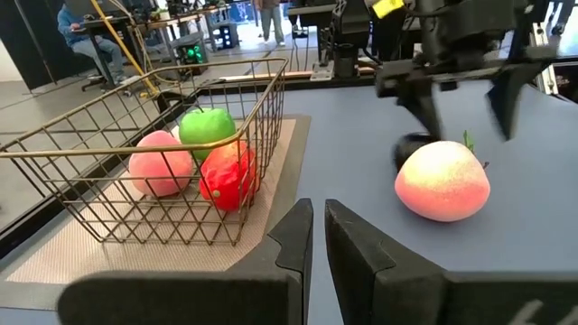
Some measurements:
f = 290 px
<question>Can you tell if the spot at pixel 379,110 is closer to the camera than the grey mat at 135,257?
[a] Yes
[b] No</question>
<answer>b</answer>
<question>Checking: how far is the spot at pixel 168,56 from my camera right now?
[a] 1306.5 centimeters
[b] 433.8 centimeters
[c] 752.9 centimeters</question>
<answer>b</answer>
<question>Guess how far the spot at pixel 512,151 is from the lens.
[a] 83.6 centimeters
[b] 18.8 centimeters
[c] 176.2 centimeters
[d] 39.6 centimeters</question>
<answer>d</answer>
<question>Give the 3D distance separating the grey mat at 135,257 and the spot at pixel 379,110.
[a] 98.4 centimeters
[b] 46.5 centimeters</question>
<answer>b</answer>
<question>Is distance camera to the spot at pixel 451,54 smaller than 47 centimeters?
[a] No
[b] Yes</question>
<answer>b</answer>
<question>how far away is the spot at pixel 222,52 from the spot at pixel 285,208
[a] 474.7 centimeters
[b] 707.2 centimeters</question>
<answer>a</answer>
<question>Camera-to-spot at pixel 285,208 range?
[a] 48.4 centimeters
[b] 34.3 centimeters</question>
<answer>b</answer>
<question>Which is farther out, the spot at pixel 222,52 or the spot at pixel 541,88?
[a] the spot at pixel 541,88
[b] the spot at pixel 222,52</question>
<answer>b</answer>
